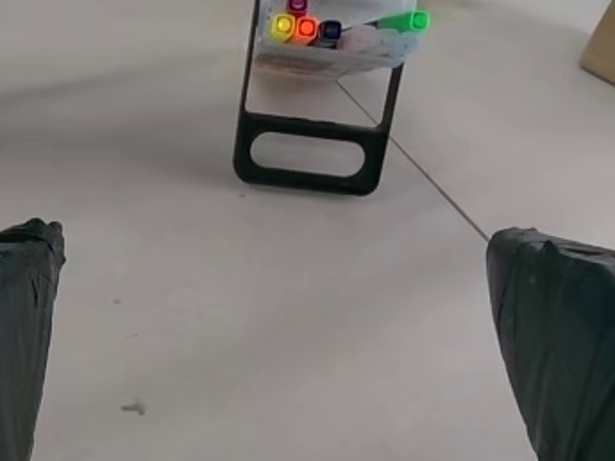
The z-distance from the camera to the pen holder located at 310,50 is 332 millimetres.
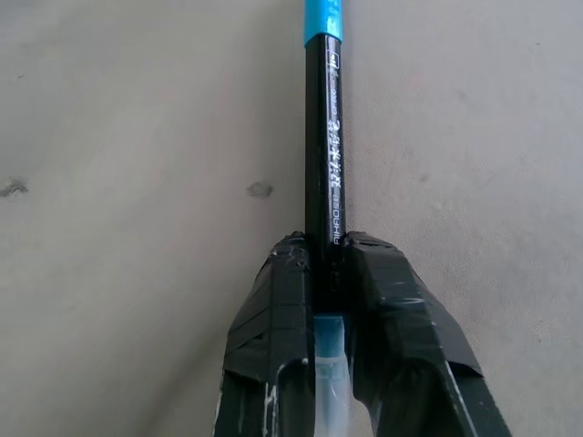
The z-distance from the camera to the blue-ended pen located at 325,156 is 99 millimetres.
